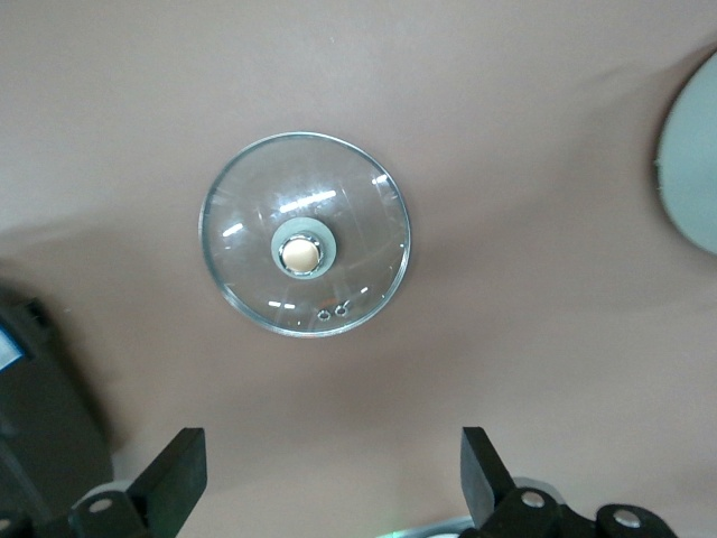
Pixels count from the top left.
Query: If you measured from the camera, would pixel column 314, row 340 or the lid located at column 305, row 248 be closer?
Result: lid located at column 305, row 248
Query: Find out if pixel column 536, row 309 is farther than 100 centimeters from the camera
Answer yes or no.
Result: No.
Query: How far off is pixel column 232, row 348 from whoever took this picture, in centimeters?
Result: 54.7
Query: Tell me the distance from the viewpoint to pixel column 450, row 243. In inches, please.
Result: 19.9
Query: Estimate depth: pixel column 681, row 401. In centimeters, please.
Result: 57.5
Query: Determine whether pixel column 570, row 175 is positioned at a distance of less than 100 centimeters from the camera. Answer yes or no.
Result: Yes.
